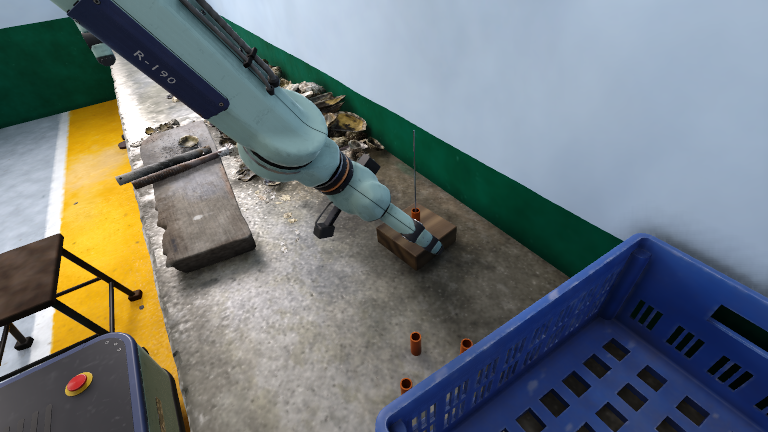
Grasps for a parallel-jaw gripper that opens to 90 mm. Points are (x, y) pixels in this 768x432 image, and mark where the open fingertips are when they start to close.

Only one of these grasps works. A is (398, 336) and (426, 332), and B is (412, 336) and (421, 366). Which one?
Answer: B

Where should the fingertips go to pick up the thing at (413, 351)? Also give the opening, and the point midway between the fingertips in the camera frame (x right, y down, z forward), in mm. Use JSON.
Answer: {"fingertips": [[402, 349], [430, 352]], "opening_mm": 41, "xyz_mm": [47, 197, 518]}

